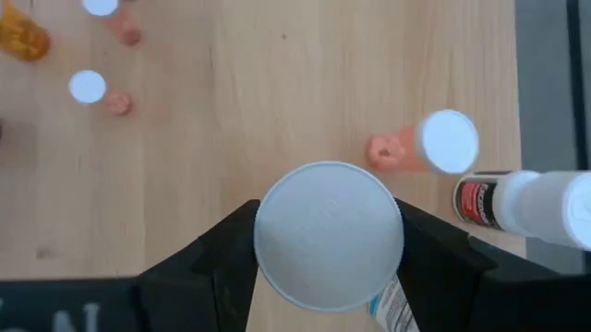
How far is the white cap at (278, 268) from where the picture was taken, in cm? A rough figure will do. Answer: 8 centimeters or so.
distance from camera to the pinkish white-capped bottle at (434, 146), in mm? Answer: The pinkish white-capped bottle at (434, 146) sits about 119 millimeters away.
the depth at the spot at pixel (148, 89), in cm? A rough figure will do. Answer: The spot at pixel (148, 89) sits about 30 centimeters away.
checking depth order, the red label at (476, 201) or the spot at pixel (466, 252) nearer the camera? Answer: the spot at pixel (466, 252)
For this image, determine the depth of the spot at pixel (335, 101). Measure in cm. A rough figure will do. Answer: Somewhere near 17 centimeters.
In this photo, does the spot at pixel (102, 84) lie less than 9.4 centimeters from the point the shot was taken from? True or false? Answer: false
